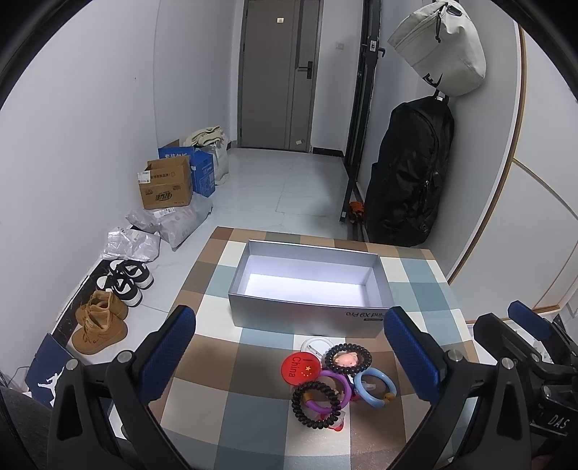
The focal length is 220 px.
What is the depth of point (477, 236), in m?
0.37
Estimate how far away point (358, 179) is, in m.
1.52
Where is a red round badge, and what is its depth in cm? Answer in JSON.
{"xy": [302, 367], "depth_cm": 21.2}
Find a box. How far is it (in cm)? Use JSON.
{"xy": [285, 287], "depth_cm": 31.3}
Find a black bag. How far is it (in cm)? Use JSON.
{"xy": [408, 175], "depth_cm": 46.6}
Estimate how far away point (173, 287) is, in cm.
80.9
